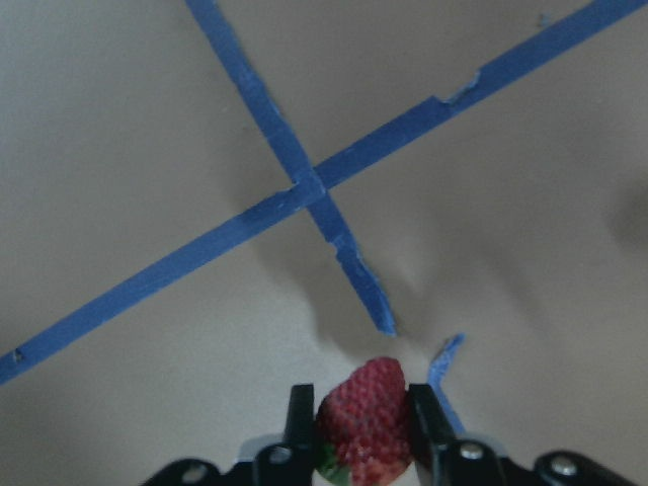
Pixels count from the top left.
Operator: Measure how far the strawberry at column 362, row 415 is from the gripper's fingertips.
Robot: I'd put it at 1.0 in.
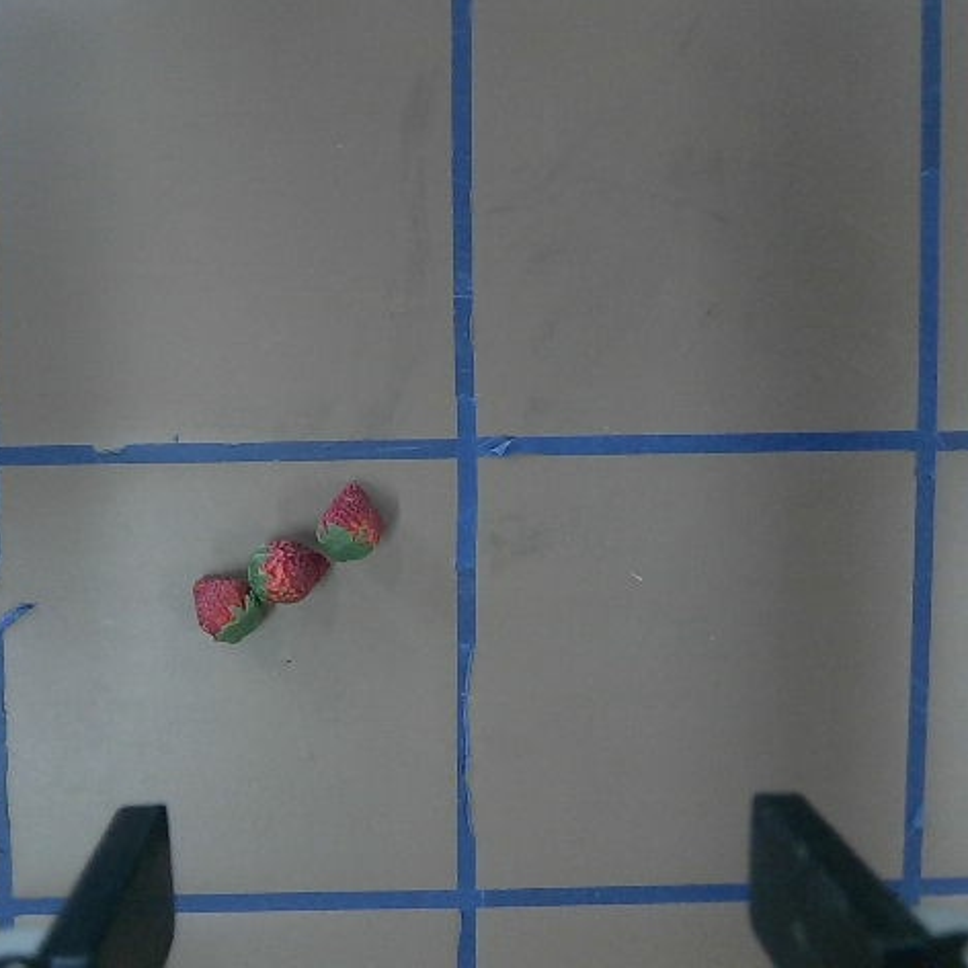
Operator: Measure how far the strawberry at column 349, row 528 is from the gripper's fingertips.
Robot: I'd put it at 12.2 in.
